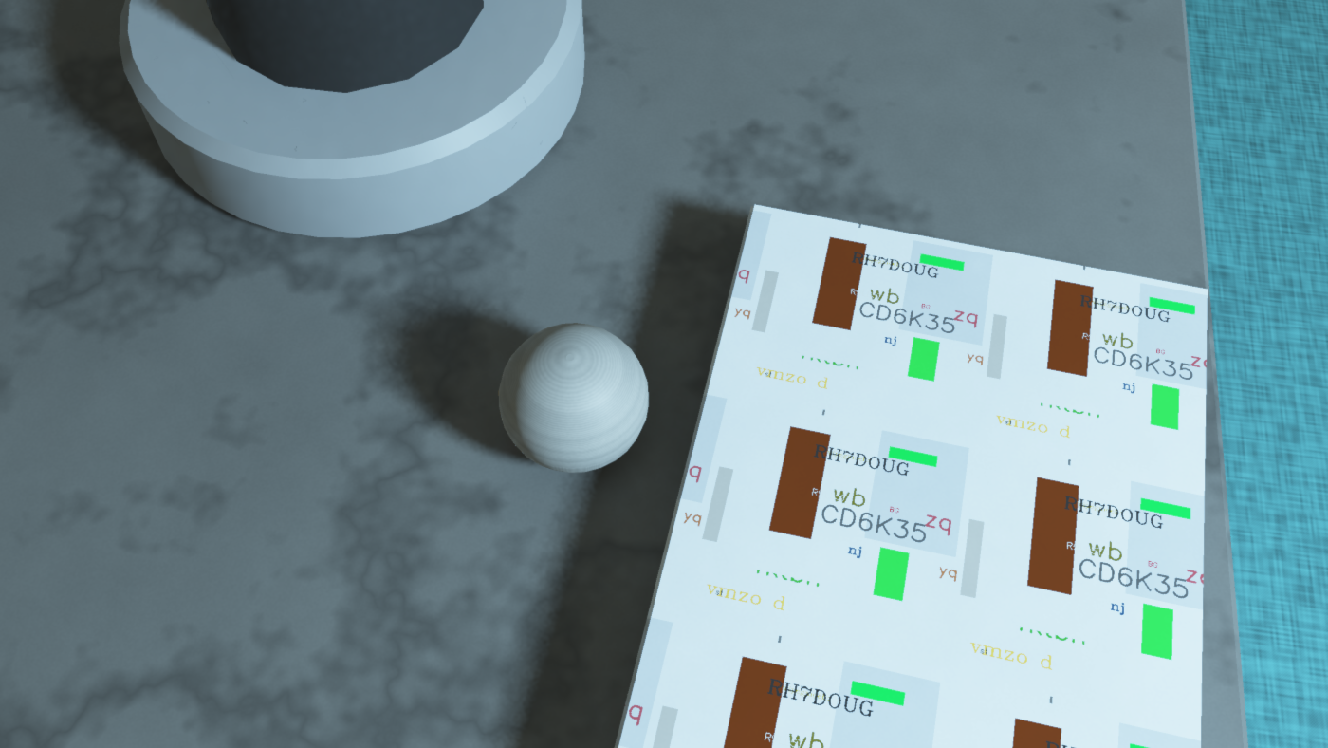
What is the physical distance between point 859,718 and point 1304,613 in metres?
0.943

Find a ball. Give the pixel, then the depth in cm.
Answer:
(573, 398), 32.9 cm

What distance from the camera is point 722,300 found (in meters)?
0.390

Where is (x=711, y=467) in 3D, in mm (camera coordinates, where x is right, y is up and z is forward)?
(12, -24, 335)

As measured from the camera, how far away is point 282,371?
0.376 meters

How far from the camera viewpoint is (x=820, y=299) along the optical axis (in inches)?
14.30

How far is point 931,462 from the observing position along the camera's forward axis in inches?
13.24

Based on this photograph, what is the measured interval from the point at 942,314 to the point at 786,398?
5.2 cm

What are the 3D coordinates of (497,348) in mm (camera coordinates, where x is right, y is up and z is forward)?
(-48, 7, 380)

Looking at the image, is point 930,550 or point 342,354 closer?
point 930,550

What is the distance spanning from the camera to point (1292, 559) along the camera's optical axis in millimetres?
1122

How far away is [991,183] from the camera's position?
1.363ft

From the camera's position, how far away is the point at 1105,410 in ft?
1.133

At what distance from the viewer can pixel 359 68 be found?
1.246 feet

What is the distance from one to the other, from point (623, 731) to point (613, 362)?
92 millimetres

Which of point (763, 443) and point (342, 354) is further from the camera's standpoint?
point (342, 354)

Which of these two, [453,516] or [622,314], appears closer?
[453,516]

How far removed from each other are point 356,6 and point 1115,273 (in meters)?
0.224
